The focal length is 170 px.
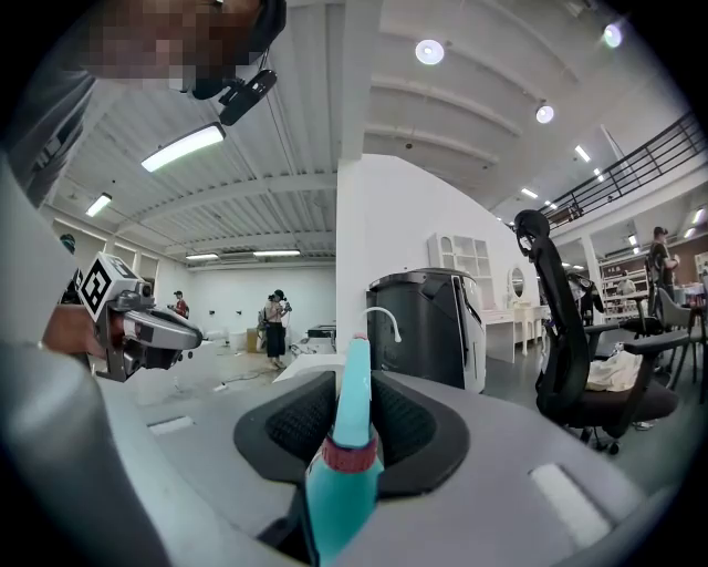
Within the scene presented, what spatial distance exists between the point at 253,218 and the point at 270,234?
2.409 feet

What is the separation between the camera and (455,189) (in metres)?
2.772

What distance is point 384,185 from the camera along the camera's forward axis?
8.516 ft

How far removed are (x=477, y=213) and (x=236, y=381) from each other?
17.157 ft

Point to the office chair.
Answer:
[564, 343]

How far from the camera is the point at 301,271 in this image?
488.2 cm

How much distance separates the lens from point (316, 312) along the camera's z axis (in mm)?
4762

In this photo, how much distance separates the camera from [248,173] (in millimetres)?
1809

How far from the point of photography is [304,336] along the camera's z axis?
4.680m

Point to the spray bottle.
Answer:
(345, 476)

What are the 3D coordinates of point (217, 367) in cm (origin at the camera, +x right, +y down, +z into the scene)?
(-235.6, 139.1, 225.6)

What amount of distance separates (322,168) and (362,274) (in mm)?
1605

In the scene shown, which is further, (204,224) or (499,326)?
(204,224)

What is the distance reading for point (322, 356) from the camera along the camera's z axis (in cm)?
117.4

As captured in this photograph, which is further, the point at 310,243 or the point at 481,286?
the point at 310,243

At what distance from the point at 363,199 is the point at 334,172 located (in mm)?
947

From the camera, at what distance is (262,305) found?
185.54 inches

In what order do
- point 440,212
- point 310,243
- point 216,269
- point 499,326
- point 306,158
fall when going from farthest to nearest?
point 216,269, point 310,243, point 440,212, point 499,326, point 306,158

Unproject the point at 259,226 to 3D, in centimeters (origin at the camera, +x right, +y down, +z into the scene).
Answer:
(-204.8, -129.7, 324.2)
